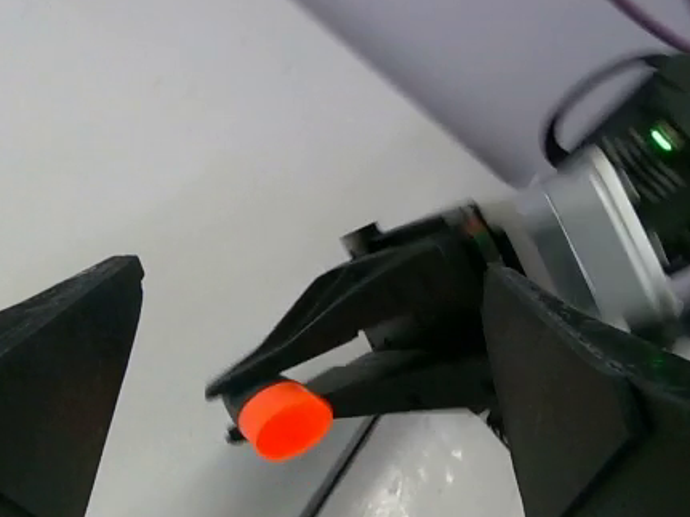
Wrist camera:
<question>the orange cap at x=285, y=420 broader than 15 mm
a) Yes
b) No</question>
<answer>a) Yes</answer>
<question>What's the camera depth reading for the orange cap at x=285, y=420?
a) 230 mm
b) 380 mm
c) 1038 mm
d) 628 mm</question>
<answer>a) 230 mm</answer>
